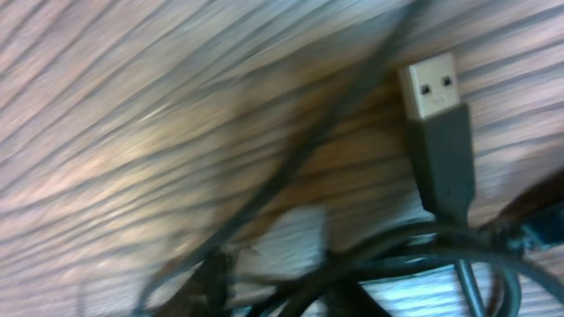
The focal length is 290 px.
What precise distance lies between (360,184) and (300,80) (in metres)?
0.036

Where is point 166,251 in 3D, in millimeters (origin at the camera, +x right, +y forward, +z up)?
(-45, 113, -37)

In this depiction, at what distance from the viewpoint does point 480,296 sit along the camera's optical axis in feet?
0.294

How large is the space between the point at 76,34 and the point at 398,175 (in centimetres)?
11.0

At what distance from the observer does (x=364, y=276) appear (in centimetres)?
9.7

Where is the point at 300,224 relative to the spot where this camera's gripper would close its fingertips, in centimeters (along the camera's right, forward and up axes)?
(0.7, 0.2, 1.2)

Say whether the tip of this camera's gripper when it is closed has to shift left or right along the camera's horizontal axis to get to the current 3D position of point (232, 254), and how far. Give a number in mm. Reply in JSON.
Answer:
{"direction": "left", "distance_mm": 17}

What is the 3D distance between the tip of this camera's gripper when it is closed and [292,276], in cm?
1.4

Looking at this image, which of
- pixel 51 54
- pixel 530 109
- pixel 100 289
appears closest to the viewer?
pixel 530 109

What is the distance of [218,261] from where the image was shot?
0.261ft

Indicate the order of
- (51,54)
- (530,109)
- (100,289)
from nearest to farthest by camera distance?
(530,109) < (51,54) < (100,289)

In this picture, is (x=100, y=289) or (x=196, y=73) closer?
(x=196, y=73)

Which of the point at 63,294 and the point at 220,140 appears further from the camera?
the point at 63,294

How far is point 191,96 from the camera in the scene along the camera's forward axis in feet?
0.293

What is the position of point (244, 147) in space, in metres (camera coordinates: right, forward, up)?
(-0.011, 0.091, 0.003)

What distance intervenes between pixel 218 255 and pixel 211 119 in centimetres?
4.2

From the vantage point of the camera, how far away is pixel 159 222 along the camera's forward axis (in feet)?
0.357

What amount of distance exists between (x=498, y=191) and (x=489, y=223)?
10mm

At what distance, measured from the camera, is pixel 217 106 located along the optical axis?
0.291 ft

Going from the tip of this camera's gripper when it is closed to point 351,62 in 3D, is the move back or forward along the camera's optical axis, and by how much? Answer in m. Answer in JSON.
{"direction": "back", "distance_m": 0.018}

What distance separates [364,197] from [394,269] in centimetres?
2.8

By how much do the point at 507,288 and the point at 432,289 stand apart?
0.021m

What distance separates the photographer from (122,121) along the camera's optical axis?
0.097 meters

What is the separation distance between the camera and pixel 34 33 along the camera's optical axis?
3.68 inches

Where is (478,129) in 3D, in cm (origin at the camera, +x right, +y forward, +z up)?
(5.3, 7.6, 0.7)

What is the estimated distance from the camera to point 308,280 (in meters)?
0.100
